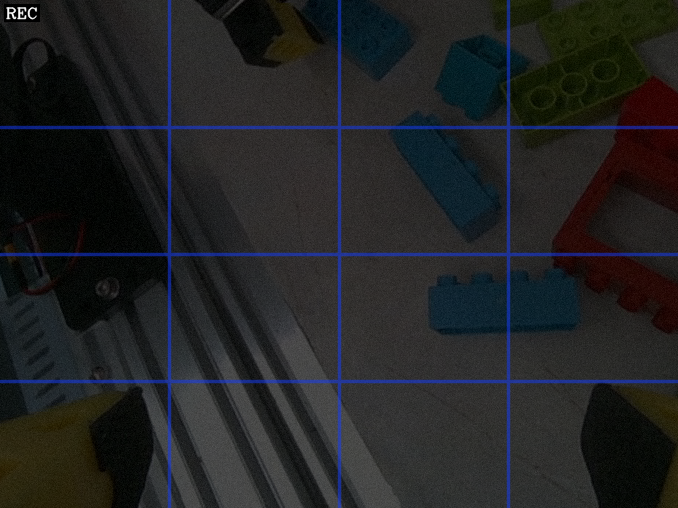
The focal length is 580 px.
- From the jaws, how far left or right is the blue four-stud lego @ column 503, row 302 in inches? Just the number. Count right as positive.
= 2.4
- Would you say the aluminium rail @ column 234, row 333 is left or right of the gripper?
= left
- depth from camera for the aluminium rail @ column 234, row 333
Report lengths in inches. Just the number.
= 12.6
